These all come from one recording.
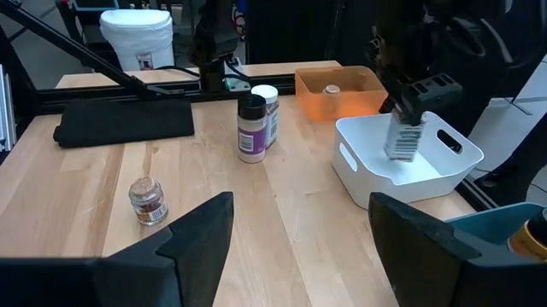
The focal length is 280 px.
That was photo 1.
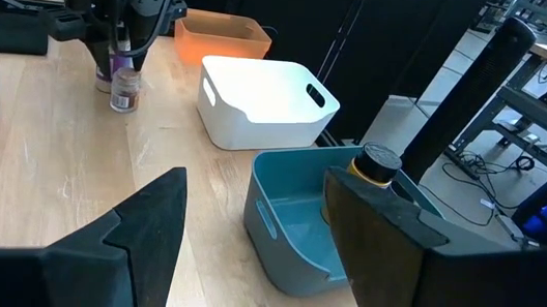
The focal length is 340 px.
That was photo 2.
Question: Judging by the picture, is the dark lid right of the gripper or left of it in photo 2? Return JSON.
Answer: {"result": "right"}

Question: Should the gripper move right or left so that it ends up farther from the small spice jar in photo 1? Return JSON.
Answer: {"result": "right"}

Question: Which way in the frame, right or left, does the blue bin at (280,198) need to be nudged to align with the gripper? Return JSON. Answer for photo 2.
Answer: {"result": "left"}

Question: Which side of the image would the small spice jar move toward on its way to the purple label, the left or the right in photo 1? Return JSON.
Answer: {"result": "right"}

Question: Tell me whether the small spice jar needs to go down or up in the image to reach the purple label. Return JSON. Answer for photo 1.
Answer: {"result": "up"}

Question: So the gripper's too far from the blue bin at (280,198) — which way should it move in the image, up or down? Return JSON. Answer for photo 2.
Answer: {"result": "down"}

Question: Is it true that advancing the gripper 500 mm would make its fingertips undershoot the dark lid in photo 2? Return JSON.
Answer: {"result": false}

